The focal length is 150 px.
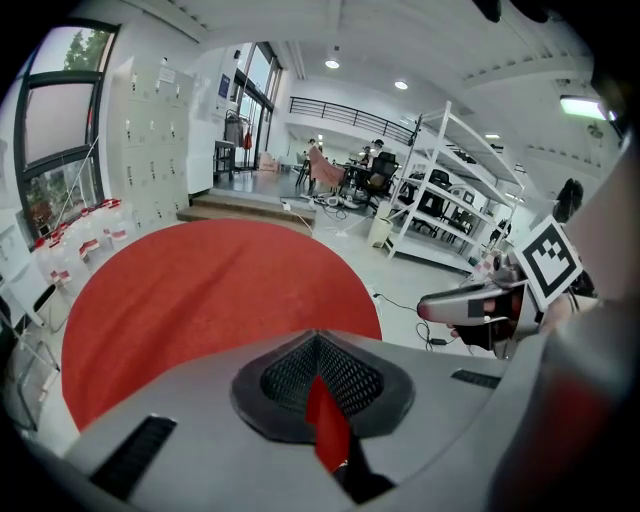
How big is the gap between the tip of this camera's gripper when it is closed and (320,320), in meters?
0.08

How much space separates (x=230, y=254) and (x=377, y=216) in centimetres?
209.1

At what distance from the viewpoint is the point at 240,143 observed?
8.652ft

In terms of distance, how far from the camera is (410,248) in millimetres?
1827

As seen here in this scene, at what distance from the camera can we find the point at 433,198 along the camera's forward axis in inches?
80.38

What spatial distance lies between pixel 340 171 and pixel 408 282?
214.2 cm

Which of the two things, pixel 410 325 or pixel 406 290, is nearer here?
pixel 410 325

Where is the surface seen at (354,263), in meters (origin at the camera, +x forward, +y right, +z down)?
(1.569, 0.428, 0.053)

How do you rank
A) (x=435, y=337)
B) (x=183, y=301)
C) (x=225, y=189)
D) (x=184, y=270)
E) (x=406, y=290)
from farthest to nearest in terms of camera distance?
(x=225, y=189)
(x=406, y=290)
(x=435, y=337)
(x=184, y=270)
(x=183, y=301)

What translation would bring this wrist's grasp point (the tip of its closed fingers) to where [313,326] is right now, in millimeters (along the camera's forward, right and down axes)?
(67, -9, 31)

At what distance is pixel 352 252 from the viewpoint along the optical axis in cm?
175.0

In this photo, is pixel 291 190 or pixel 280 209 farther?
pixel 291 190

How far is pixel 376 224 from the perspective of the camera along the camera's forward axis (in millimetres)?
1918

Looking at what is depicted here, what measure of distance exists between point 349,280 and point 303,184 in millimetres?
3682

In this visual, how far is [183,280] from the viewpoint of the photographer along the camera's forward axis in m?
0.18

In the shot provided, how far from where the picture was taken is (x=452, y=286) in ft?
5.32

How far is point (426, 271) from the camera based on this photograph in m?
1.78

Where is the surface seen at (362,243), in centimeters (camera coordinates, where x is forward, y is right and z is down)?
(202.8, 66.9, -20.9)

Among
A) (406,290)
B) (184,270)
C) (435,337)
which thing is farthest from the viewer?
(406,290)

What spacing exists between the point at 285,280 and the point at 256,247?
4.04 inches

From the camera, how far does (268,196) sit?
206.7cm

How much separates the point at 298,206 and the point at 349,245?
2.977 ft

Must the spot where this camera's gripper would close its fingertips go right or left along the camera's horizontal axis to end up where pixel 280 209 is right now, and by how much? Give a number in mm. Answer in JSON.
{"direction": "left", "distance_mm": 448}

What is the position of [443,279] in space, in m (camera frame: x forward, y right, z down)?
(1.707, 1.792, 0.291)

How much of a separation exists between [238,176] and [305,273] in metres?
3.81

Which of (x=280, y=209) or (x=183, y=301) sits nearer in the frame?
(x=183, y=301)

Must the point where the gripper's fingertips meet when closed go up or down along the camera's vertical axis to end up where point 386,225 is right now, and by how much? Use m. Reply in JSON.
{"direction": "up", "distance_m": 0.483}
